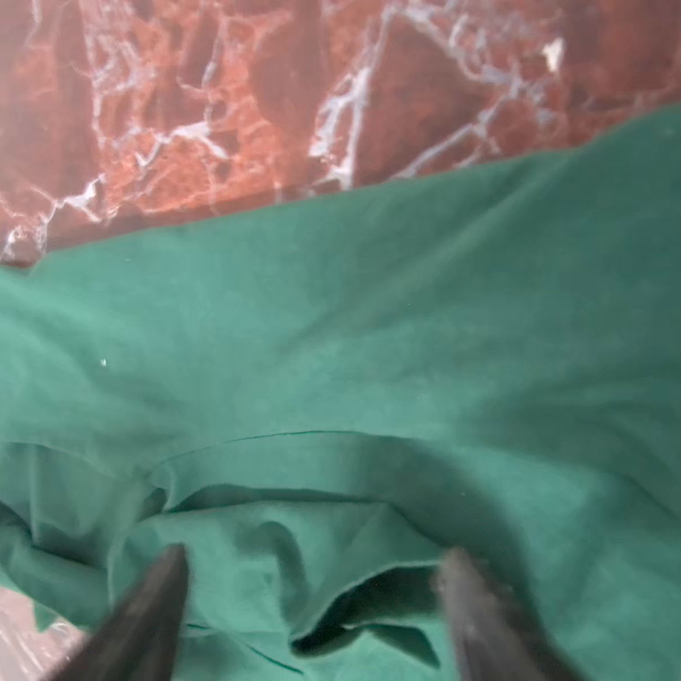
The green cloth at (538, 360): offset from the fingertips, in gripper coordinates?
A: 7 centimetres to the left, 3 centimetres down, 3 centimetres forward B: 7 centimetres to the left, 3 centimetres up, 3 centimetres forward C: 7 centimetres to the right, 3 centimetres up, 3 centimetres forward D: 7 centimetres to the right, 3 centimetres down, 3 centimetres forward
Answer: C
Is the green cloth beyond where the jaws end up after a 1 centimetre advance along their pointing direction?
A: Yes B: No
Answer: A
